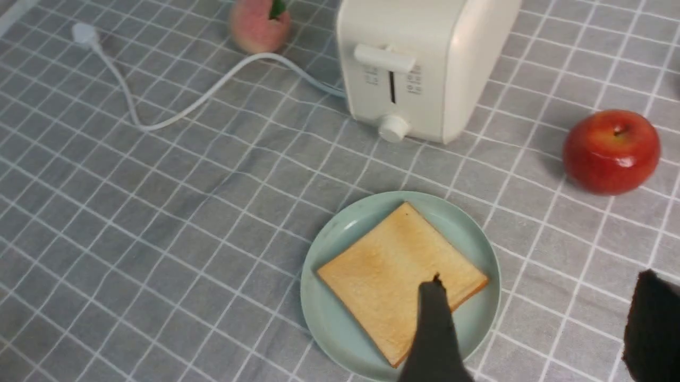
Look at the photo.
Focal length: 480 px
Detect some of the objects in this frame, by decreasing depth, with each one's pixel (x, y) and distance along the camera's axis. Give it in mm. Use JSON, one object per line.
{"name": "red apple", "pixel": [256, 26], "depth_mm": 600}
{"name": "light green plate", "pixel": [332, 327], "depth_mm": 454}
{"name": "toast slice", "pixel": [378, 278], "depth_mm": 444}
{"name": "white toaster", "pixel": [421, 69], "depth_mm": 423}
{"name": "red apple", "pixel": [610, 152], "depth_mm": 421}

